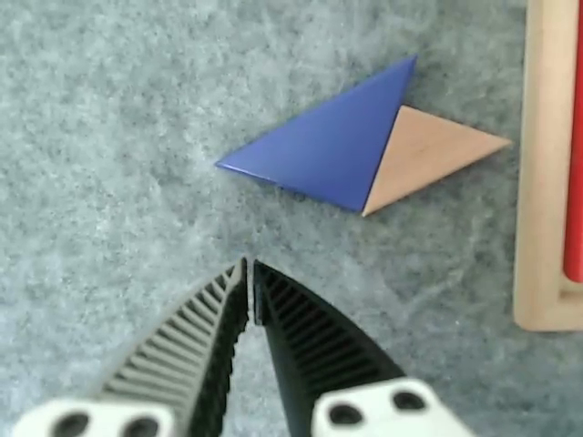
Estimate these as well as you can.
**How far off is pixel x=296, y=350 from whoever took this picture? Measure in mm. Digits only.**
90

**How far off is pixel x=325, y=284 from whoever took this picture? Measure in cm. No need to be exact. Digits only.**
13

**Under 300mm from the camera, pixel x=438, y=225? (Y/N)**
Y

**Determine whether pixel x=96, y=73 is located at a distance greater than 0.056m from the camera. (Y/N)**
Y

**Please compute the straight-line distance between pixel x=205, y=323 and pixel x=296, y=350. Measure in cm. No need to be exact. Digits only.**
2

